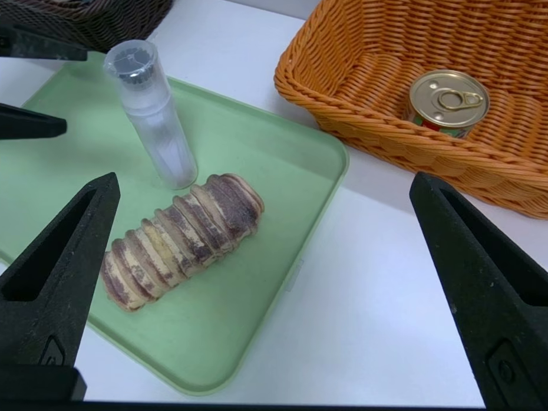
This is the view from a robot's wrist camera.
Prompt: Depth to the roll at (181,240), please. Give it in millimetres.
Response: approx. 313 mm

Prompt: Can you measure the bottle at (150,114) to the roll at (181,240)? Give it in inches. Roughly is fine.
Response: approx. 4 in

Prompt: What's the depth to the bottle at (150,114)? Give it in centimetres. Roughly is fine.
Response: approx. 29 cm

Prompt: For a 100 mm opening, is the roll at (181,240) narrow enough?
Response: yes

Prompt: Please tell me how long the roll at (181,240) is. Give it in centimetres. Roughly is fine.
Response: approx. 15 cm

